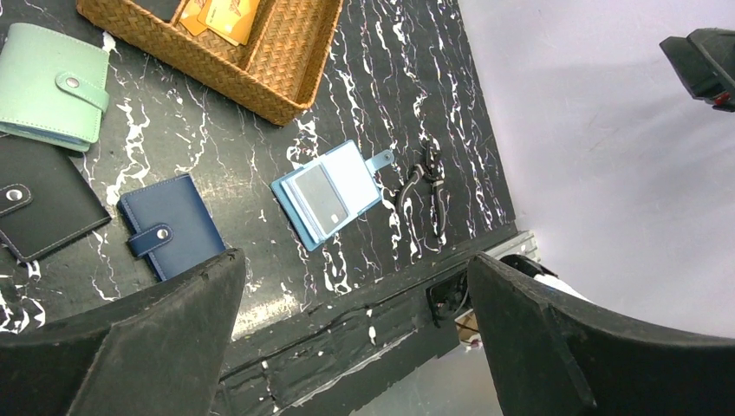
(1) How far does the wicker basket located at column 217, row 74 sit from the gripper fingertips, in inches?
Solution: 14.1 inches.
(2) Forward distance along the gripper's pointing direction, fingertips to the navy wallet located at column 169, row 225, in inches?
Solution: 5.9 inches.
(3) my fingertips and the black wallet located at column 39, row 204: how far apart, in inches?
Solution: 12.9 inches.
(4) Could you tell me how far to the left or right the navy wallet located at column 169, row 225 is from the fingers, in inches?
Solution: Left 7.6 inches.
